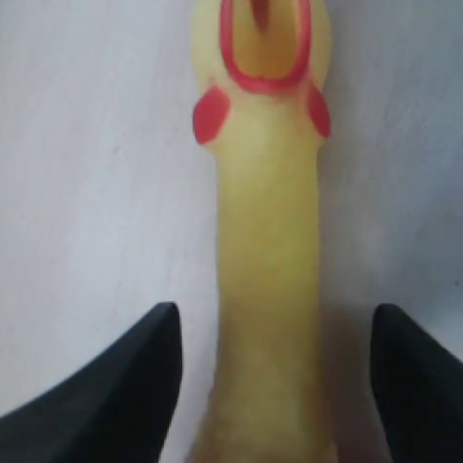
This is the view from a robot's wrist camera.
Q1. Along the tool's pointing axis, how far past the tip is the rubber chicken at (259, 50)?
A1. About 0.013 metres, forward only.

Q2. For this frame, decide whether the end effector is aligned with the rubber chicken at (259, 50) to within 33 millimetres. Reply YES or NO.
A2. NO

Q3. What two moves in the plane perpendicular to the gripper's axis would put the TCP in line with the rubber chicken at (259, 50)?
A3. Go 0.005 metres to the left and 0.068 metres up.

